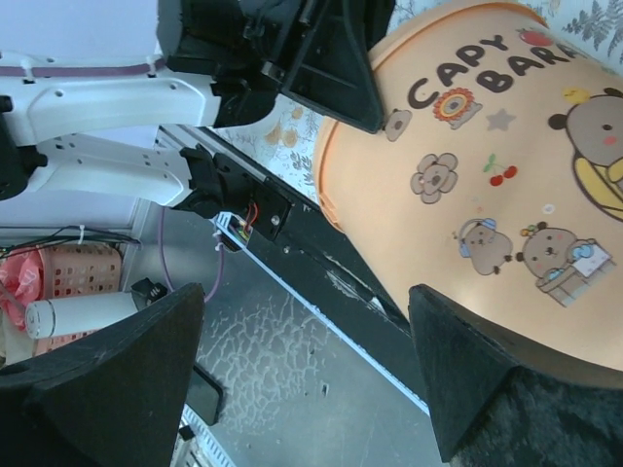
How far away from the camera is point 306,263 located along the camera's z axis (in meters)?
0.622

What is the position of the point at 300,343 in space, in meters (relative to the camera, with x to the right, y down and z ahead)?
(-0.017, 0.165, 0.628)

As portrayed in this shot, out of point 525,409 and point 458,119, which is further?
point 458,119

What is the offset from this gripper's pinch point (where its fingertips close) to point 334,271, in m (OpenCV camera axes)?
(0.034, 0.034, 0.442)

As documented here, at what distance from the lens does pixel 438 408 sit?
11.6 centimetres

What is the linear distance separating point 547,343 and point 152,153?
481mm

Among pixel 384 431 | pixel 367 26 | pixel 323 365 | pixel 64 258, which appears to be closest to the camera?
pixel 367 26

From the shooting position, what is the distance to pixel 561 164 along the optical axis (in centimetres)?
22.4

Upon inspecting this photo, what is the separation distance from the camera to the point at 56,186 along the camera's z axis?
0.434 meters

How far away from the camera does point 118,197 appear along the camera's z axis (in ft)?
2.903

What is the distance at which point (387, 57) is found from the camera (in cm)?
29.1

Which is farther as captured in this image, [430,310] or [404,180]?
[404,180]

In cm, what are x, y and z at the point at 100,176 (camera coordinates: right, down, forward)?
(-23.4, -6.3, 46.4)

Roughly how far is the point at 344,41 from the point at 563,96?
142mm

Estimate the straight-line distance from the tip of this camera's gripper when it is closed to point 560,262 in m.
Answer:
0.147

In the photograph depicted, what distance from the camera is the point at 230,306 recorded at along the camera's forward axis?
2.385 feet

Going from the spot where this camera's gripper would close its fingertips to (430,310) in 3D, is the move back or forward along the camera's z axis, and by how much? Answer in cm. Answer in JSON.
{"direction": "back", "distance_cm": 2.6}

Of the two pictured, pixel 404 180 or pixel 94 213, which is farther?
pixel 94 213

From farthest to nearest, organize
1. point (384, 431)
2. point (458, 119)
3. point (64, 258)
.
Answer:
point (64, 258) > point (384, 431) > point (458, 119)

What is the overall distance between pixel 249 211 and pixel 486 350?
0.613 meters

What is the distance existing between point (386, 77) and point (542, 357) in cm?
24.6

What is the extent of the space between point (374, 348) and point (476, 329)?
471 millimetres

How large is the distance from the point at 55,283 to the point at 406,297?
0.804 m

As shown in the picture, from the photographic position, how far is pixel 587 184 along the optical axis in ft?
0.710

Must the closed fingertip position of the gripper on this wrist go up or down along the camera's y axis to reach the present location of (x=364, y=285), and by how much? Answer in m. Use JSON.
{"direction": "down", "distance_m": 0.049}

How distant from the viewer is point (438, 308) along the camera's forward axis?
11.6 centimetres

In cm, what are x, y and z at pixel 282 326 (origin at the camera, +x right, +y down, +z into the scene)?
(-4.4, 14.4, 65.0)
